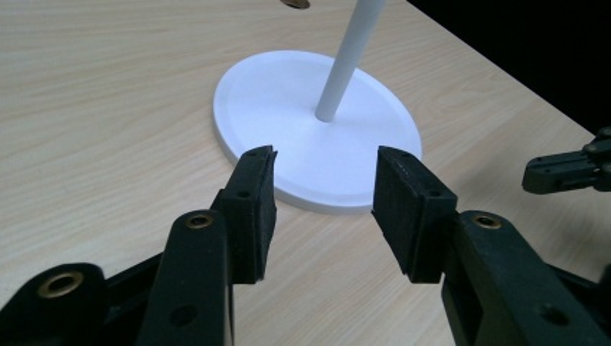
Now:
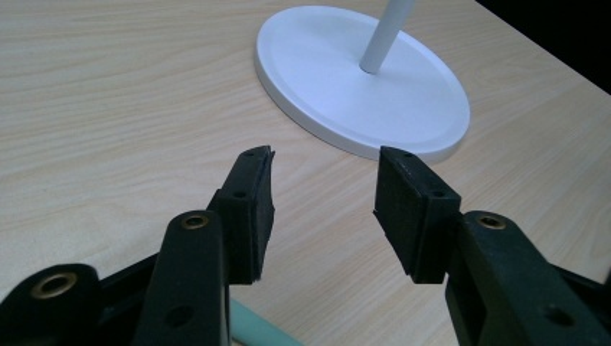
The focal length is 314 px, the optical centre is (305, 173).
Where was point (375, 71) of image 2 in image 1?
[330, 118]
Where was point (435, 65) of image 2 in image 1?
[390, 103]
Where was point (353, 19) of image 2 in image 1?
[310, 61]
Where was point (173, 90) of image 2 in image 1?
[131, 162]
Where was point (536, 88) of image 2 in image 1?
[490, 112]
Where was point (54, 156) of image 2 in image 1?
[12, 250]
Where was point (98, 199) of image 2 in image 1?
hidden
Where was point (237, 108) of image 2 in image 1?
[194, 174]
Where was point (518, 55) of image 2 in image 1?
[474, 77]
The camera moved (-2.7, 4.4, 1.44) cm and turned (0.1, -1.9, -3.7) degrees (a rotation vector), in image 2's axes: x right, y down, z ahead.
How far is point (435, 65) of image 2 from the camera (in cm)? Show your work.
Same point in image 1: (390, 103)
Lens distortion: small
Corrected for the turn = (390, 103) rotated by (-0.1, 1.9, 3.7) degrees = (406, 109)
Parallax in y = 109 − 65 = 44 px
Pixels from centre = 109 − 173 = -64 px
Depth = (focal length × move down − pixels from centre × move ahead) ÷ parallax = (314 × 4.4 − (-64) × 1.44) ÷ 44 = (1381.6 − (-92.16)) ÷ 44 = 1473.76 ÷ 44 = 33.5 cm
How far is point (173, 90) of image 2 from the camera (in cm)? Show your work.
Same point in image 1: (131, 162)
Lens distortion: small
Corrected for the turn = (131, 162) rotated by (-0.1, 1.9, 3.7) degrees = (145, 152)
Parallax in y = 152 − 90 = 62 px
Pixels from centre = 152 − 173 = -21 px
Depth = (focal length × move down − pixels from centre × move ahead) ÷ parallax = (314 × 4.4 − (-21) × 1.44) ÷ 62 = (1381.6 − (-30.24)) ÷ 62 = 1411.84 ÷ 62 = 22.8 cm
